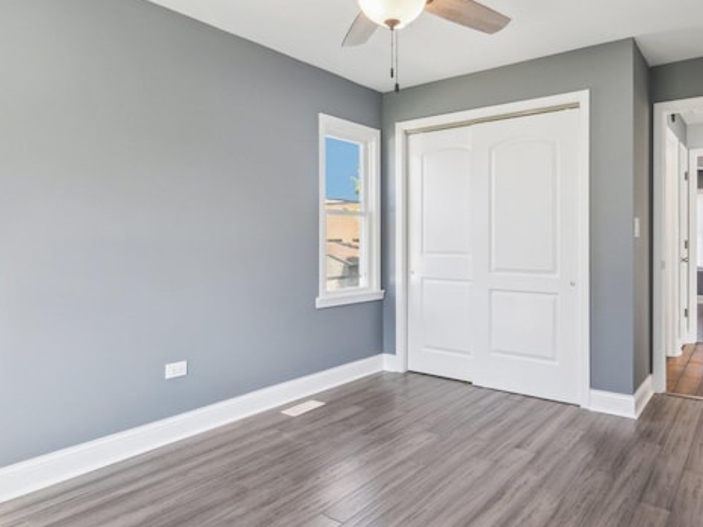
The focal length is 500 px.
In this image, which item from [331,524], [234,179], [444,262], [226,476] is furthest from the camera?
[444,262]

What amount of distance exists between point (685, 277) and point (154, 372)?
5.41 metres

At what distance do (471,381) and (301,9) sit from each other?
3102 millimetres

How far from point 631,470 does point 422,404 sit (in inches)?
59.8

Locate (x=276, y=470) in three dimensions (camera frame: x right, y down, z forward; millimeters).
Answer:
(-392, 1108, 2763)

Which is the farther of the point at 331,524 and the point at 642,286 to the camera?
the point at 642,286

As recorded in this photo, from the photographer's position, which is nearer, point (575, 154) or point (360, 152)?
point (575, 154)

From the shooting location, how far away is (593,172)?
11.1 ft

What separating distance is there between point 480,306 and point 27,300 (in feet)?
10.0

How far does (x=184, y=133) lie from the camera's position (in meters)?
3.18

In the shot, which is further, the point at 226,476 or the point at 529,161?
the point at 529,161

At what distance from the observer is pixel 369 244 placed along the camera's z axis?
15.2 ft

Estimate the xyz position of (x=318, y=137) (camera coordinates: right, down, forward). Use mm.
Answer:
(-256, -1017, 4012)

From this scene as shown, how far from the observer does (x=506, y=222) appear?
3884 mm

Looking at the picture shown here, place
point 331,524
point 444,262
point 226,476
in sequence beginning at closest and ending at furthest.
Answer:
1. point 331,524
2. point 226,476
3. point 444,262

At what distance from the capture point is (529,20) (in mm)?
2983

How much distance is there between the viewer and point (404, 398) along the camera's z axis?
388 centimetres

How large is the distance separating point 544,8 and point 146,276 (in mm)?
2842

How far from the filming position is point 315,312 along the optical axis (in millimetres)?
4057

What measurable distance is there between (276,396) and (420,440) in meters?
1.19

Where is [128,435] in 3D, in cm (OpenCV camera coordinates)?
(-125, 97, 300)

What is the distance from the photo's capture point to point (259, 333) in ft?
12.0

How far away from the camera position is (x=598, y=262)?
134 inches
